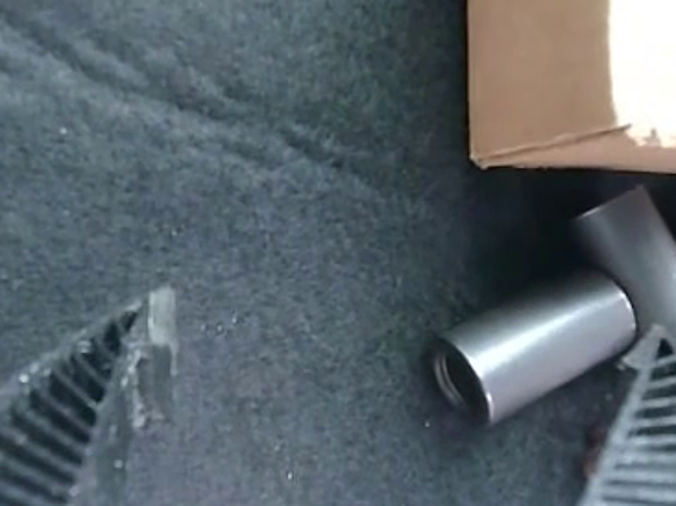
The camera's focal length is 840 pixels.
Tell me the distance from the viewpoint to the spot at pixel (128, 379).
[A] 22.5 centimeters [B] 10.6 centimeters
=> [B] 10.6 centimeters
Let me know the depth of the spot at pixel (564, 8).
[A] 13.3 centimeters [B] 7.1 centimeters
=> [A] 13.3 centimeters
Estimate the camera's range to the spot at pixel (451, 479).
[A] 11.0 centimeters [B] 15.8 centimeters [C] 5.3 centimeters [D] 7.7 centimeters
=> [B] 15.8 centimeters
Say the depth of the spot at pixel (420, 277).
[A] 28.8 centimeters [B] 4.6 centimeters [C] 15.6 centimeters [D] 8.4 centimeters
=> [C] 15.6 centimeters
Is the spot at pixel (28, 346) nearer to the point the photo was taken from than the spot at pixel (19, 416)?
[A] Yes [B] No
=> [B] No
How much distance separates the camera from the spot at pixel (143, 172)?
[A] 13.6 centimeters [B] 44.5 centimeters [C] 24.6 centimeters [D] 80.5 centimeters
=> [A] 13.6 centimeters
